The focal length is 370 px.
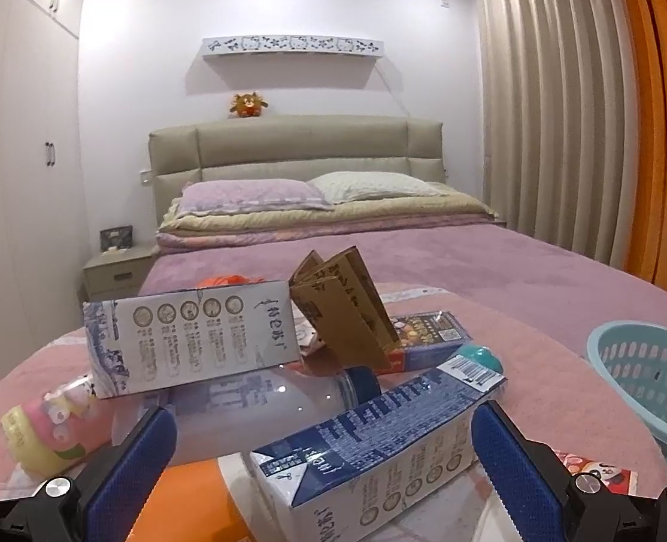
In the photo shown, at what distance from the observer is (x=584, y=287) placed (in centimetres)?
96.9

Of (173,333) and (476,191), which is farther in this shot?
(476,191)

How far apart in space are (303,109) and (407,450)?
2404 mm

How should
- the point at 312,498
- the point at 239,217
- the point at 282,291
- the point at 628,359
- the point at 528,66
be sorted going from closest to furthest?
the point at 312,498
the point at 282,291
the point at 628,359
the point at 239,217
the point at 528,66

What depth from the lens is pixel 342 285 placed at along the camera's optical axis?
0.25m

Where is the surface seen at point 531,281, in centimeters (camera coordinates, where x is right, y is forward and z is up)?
(61.6, 103.4, -2.2)

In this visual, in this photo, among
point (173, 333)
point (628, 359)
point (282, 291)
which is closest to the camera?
point (173, 333)

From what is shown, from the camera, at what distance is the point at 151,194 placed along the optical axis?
6.907 ft

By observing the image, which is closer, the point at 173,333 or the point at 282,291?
the point at 173,333

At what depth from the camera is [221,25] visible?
75.67 inches

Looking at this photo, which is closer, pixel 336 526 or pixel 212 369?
pixel 336 526

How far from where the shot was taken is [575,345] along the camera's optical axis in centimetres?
65.4

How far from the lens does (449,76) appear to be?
2.45 meters

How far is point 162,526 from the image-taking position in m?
0.12

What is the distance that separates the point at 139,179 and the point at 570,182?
103.94 inches

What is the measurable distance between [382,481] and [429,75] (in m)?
2.84

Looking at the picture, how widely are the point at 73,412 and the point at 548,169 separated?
2.47 m

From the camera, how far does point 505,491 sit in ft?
0.25

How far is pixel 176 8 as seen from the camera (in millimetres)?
1802

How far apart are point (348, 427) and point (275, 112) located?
2348mm

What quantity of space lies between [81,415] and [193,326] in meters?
0.10

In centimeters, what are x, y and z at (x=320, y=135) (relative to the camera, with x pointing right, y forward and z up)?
(-7.9, 215.9, 83.6)

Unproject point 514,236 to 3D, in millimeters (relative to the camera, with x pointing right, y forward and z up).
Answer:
(865, 1617, 178)
